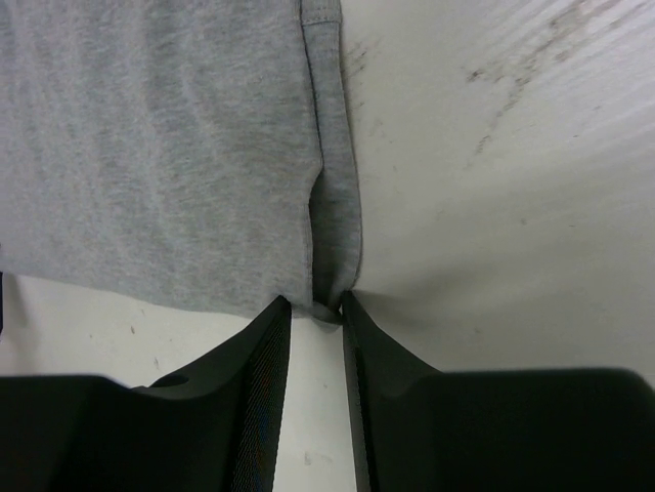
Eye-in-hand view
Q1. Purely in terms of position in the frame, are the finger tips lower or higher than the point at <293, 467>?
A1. higher

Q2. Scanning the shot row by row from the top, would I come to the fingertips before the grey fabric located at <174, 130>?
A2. no

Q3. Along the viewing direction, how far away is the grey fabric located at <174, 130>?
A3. ~16.6 centimetres

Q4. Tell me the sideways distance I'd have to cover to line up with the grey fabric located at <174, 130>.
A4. left by 5.9 centimetres

